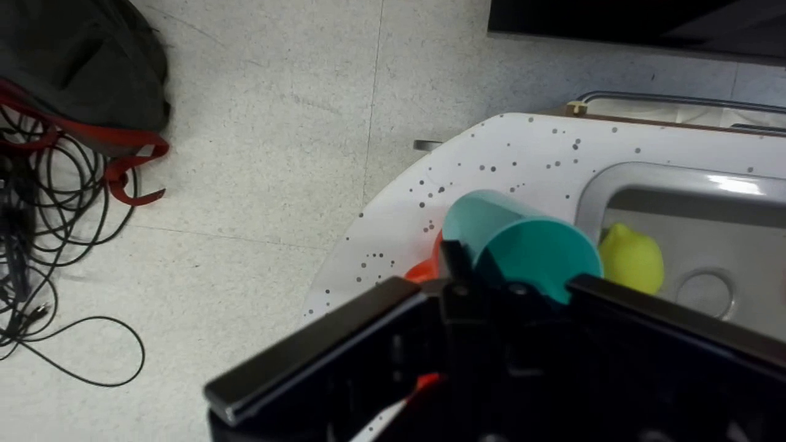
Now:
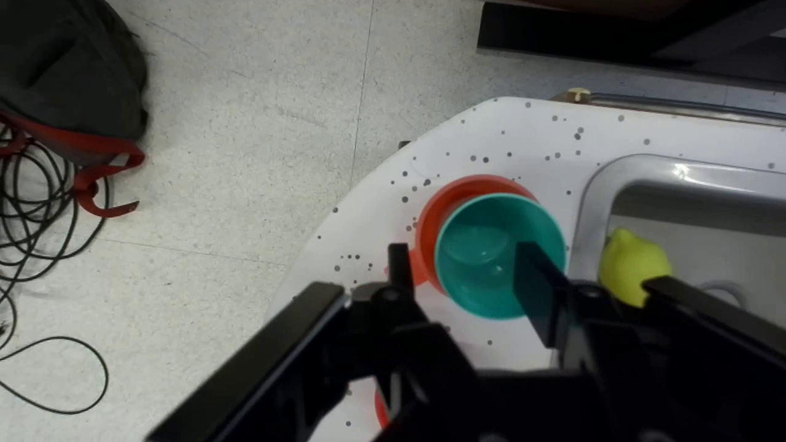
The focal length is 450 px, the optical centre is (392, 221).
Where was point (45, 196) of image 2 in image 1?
[78, 186]
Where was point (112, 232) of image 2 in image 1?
[141, 219]
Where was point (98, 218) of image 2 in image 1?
[128, 206]
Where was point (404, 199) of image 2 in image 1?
[421, 204]
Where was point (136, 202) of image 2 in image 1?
[163, 190]
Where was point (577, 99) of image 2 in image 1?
[576, 111]
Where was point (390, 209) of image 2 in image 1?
[409, 214]
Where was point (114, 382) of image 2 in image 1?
[150, 357]
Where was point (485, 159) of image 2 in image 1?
[492, 169]
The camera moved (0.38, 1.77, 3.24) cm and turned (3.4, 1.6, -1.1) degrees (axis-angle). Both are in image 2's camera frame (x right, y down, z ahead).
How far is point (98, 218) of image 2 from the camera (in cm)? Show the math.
Same point in image 1: (128, 206)
Lens distortion: small
Without the rotation = (128, 206) rotated by (-3.4, -1.6, 1.1) degrees = (111, 227)
Disparity in x = 111 - 98 = 13 px
Pixels from centre = 111 - 392 = -281 px
Depth = (focal length * move right - pixels from centre * move ahead) / disparity = (450 * 0.38 - (-281) * 3.24) / 13 = (171 - (-910.44)) / 13 = 1081.44 / 13 = 83.2 cm
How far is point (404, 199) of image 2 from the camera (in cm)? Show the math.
Same point in image 1: (421, 204)
Lens distortion: small
Without the rotation = (421, 204) rotated by (-3.4, -1.6, 1.1) degrees = (408, 231)
Disparity in y = 231 - 199 = 32 px
Pixels from centre = 231 - 221 = 10 px
Depth = (focal length * move down - pixels from centre * move ahead) / disparity = (450 * 1.77 - 10 * 3.24) / 32 = (796.5 - 32.4) / 32 = 764.1 / 32 = 23.9 cm
